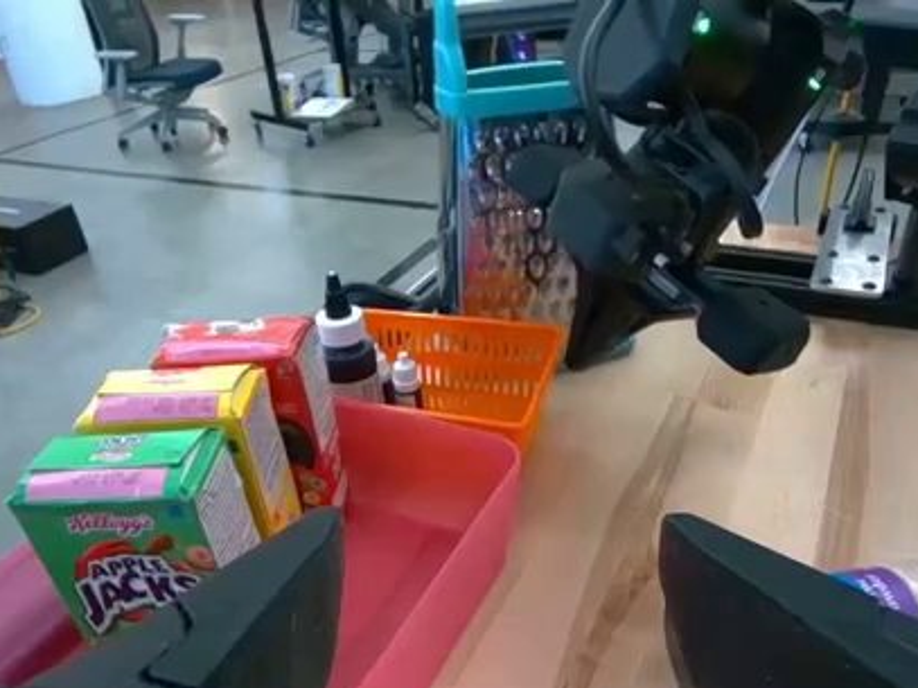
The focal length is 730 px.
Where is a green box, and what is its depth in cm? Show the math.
Position in the image: (127, 504)
Opposite edges: (43, 561), (228, 453)
Size in pixels = √((228 - 43)² + (561 - 453)²) = 214 px
Real size ≈ 8.4 cm
Depth = focal length · real size / size in pixels = 730 · 8.4 / 214 = 28.7 cm
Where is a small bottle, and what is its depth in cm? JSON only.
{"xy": [402, 371], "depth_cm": 47.2}
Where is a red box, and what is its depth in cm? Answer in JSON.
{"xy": [274, 341], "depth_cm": 34.4}
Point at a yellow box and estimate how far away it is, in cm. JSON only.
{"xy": [213, 395], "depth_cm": 30.5}
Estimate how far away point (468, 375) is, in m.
0.50
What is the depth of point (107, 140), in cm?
448.6
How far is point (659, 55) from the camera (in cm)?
29.0
